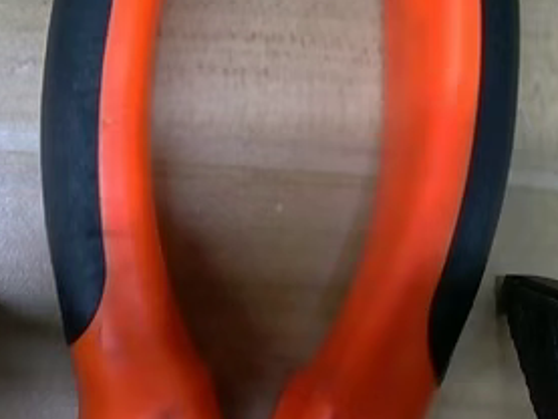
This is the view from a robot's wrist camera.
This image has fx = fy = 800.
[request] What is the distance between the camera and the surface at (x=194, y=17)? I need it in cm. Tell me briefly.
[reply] Somewhere near 11.1 cm.
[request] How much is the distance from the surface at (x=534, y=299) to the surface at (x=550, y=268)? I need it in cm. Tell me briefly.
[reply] About 2.5 cm.
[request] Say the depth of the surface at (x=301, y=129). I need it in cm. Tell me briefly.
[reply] 11.1 cm from the camera.
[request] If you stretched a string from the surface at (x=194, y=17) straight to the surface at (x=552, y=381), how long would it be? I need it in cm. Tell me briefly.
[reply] Close to 6.5 cm.
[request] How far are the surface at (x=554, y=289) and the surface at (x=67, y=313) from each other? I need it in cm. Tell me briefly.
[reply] My estimate is 5.5 cm.
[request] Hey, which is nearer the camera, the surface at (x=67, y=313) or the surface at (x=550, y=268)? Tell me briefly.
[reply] The surface at (x=67, y=313).
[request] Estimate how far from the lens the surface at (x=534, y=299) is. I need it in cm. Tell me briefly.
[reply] 9.5 cm, roughly.
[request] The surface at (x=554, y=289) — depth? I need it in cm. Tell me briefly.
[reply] I'd say 9.4 cm.
